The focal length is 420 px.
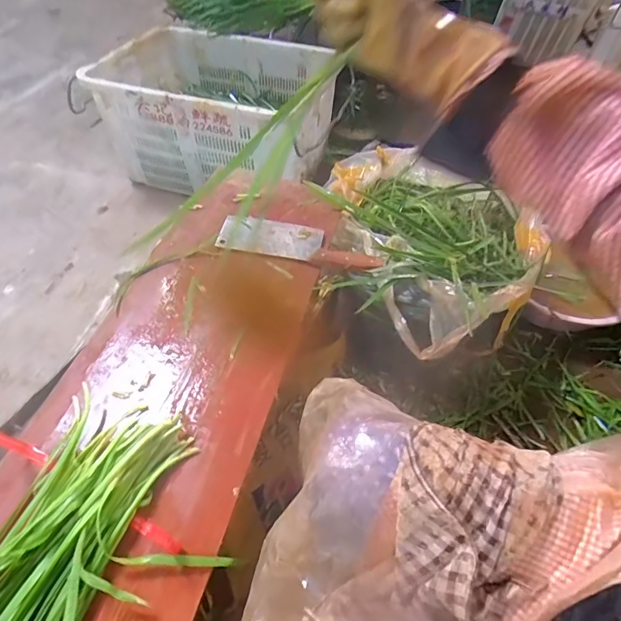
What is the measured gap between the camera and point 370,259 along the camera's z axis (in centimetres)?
68.3

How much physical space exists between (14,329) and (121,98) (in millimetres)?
675

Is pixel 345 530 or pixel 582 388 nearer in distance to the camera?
pixel 345 530

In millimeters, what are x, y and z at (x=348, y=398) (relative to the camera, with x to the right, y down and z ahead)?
(41, 94, 452)

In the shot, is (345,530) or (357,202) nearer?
(345,530)

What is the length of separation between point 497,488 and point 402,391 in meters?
0.590

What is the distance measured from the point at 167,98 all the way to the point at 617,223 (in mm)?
1107

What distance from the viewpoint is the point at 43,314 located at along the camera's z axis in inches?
41.70

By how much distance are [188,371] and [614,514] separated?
48.0 cm

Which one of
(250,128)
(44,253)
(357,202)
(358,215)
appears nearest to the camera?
(358,215)

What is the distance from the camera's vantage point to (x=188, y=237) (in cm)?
71.3

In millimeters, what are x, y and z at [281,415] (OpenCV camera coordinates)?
(-48, 172, 691)

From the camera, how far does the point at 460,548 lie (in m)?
0.357

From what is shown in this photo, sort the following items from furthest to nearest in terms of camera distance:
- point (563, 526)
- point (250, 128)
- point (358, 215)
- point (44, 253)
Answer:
point (44, 253)
point (250, 128)
point (358, 215)
point (563, 526)

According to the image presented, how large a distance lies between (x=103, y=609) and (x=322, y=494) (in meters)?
0.245

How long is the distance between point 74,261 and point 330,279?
2.792 feet

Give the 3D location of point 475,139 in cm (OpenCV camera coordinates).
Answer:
(16.1, -16.6, 41.0)

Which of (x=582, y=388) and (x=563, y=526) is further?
(x=582, y=388)

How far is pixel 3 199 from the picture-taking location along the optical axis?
4.540 ft

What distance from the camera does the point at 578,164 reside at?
33.9cm

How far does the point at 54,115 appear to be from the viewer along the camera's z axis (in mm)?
1643

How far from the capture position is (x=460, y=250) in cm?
86.8

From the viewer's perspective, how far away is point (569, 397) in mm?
944
